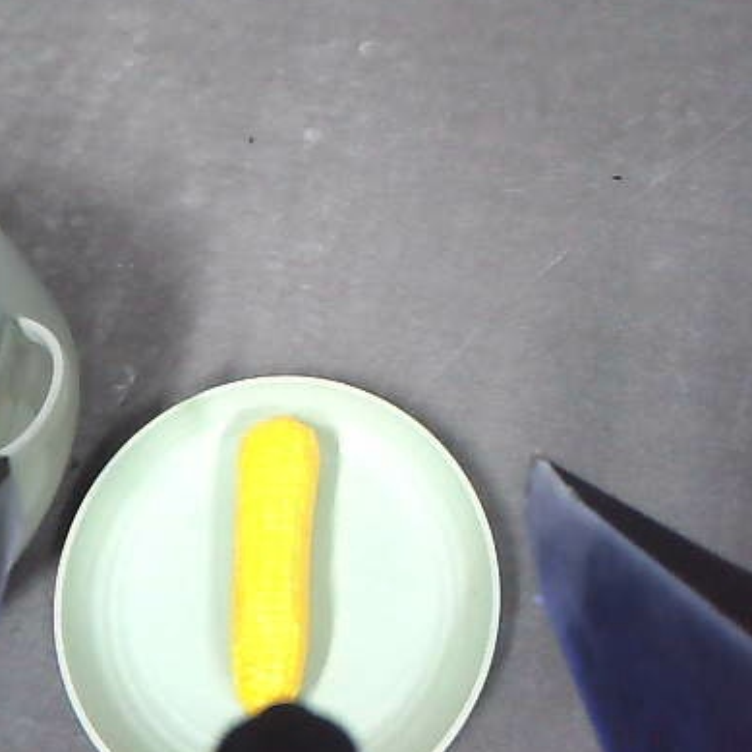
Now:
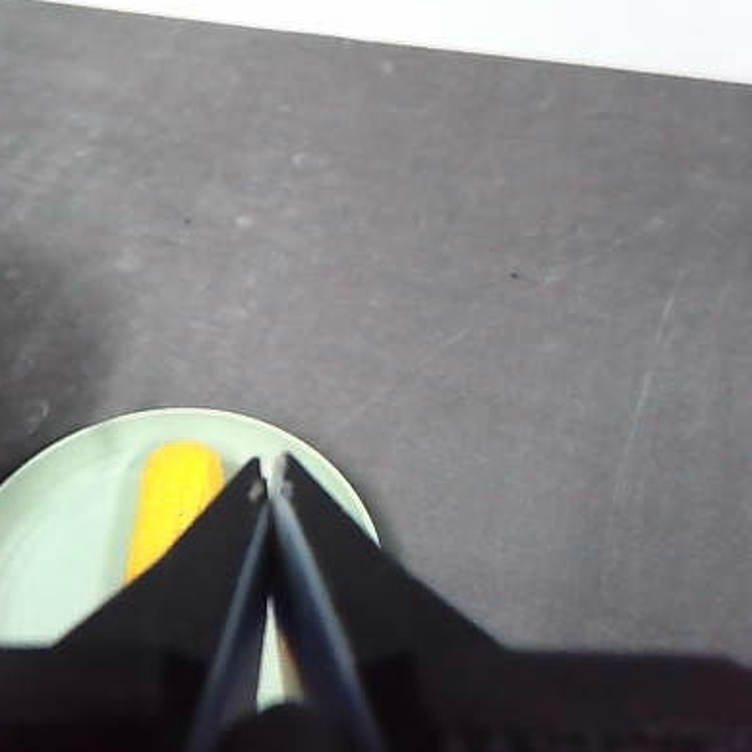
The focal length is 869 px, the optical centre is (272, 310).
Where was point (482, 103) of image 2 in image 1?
out of view
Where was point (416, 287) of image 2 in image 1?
[507, 201]
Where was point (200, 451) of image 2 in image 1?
[292, 428]
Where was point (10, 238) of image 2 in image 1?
[70, 177]
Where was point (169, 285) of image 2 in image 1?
[240, 220]
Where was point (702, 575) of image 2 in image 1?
out of view
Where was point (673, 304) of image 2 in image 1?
out of view
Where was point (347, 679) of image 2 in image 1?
on the gripper
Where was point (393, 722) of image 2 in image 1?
on the gripper
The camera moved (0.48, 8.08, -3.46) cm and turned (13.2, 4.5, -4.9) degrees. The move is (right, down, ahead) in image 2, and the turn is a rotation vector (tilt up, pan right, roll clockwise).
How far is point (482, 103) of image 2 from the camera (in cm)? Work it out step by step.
In image 1: out of view, so can't triangulate
Depth ≈ 70.9 cm
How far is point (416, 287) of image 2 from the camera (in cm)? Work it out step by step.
In image 1: (507, 201)
Lens distortion: small
Corrected for the turn = (507, 201) rotated by (-13.2, -4.5, 4.9) degrees = (435, 419)
Shift in y = 419 - 287 = 132 px
Pixels from centre = 419 - 310 = 109 px
Depth = (focal length * move down - pixels from centre * move ahead) / shift = (869 * 8.08 - 109 * (-3.46)) / 132 = (7021.52 - (-377.14)) / 132 = 7398.66 / 132 = 56.1 cm
